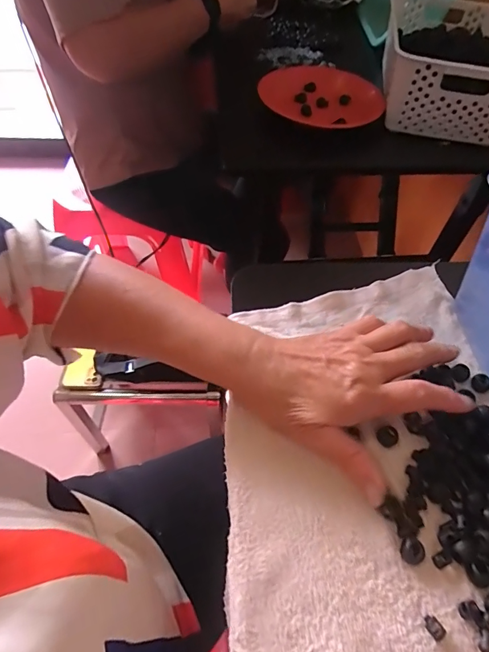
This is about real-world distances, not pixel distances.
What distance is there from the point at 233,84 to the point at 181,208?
266mm

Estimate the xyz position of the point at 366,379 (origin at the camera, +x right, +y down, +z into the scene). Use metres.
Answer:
(0.089, 0.038, 0.288)

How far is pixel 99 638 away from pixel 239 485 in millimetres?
112

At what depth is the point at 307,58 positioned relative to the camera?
733 millimetres

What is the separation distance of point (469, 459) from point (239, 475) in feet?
0.57

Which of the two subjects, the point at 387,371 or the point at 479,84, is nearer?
the point at 387,371

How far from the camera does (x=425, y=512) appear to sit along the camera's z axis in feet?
0.94

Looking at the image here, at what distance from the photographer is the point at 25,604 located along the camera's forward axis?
0.637 ft

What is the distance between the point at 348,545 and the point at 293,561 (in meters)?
0.04

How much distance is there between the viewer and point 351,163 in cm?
54.8

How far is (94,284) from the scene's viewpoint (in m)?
0.32

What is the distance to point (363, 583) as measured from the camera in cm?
26.9

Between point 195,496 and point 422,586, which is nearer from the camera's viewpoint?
point 422,586

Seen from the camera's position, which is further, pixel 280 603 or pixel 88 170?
pixel 88 170

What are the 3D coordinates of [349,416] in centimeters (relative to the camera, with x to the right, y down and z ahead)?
(7.5, 6.3, 28.6)

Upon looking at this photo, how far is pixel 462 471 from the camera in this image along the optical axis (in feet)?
0.99

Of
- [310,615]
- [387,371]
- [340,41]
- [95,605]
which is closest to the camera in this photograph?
[95,605]

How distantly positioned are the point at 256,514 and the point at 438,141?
0.58 metres

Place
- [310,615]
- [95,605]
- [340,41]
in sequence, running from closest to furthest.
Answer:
1. [95,605]
2. [310,615]
3. [340,41]

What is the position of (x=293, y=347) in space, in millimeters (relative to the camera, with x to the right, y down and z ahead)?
(40, 16, 320)

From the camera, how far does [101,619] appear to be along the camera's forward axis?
23.1 cm

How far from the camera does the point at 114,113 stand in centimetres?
69.4

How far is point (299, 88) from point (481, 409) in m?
0.59
